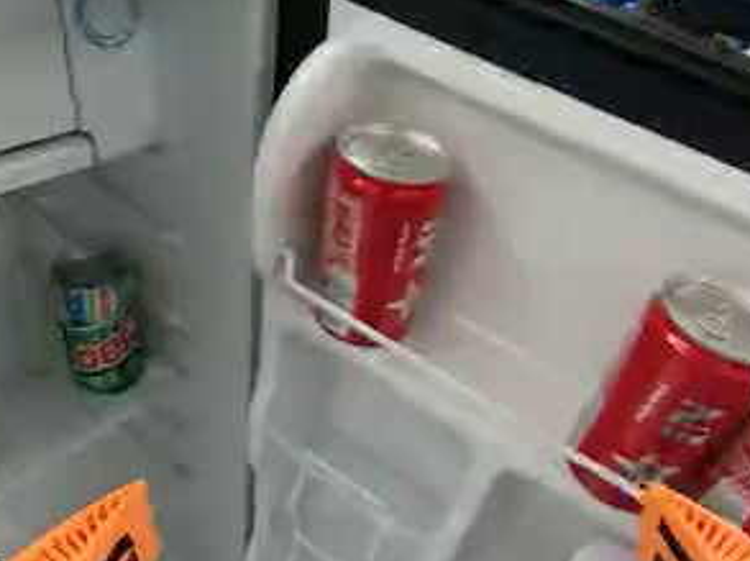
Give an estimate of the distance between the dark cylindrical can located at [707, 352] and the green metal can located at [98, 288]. Approximately 43 cm.
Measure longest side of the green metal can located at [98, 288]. Approximately 12 cm.
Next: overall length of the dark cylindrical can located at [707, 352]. Approximately 9 cm.
